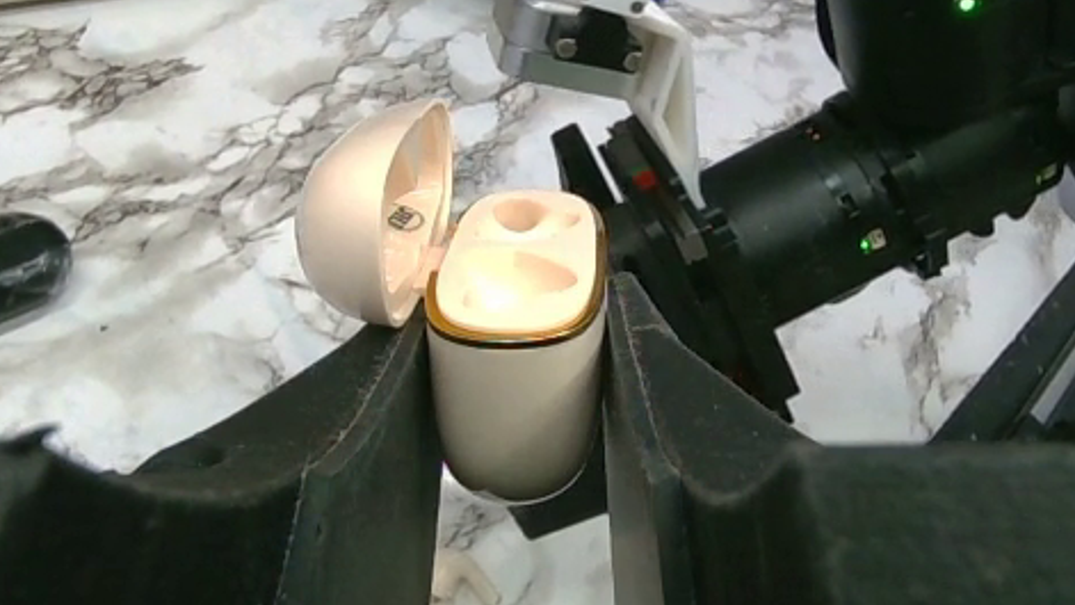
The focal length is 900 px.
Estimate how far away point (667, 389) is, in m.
0.09
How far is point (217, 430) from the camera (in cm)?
8.4
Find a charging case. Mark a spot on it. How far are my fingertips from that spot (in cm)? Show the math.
Where the fingertips would meet: at (526, 290), depth ≈ 14.9 cm
Charging case: at (505, 281), depth ≈ 11.4 cm
Forward = object depth − fingertip depth = 11.4 − 14.9 = -3.5 cm
Right of the fingertips ≈ -0.1 cm
Down from the fingertips ≈ -0.5 cm
Straight-line distance = √(forward² + right² + down²) = √((-3.5)² + (-0.1)² + (-0.5)²) = 3.5 cm
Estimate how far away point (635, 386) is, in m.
0.09
